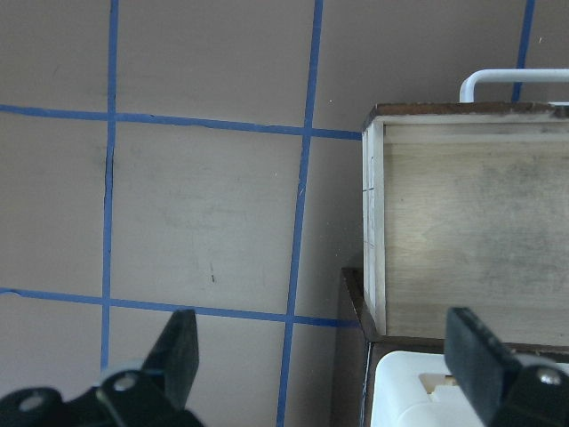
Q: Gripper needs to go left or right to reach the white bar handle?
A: Right.
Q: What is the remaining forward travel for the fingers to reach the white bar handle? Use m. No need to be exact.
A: 0.23 metres.
